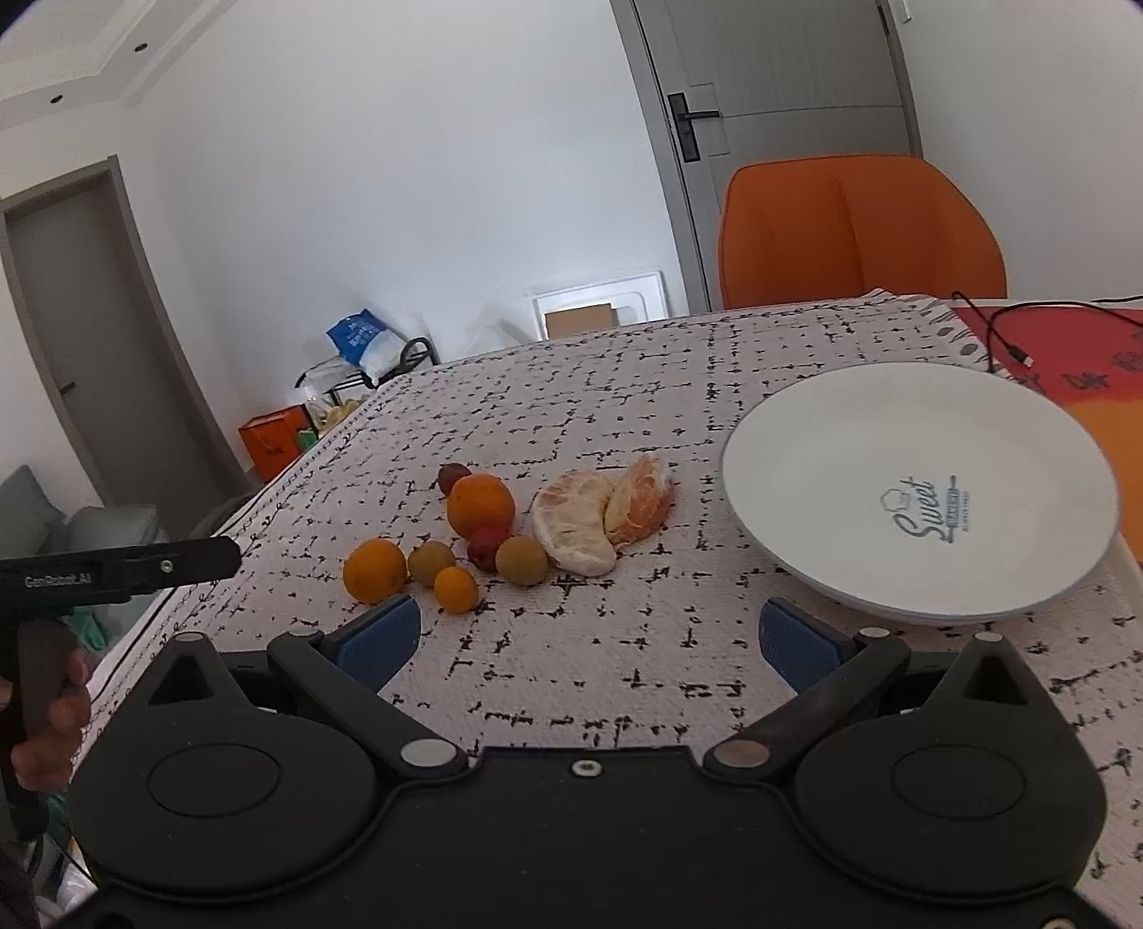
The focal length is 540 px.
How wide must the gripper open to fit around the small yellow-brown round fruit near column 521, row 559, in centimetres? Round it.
3 centimetres
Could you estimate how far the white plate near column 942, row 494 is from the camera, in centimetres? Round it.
23 centimetres
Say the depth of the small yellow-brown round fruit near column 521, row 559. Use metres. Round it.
0.27 metres
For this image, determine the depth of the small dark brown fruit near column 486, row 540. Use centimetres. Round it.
28 centimetres
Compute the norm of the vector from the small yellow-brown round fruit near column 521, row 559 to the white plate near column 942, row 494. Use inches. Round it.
9 inches
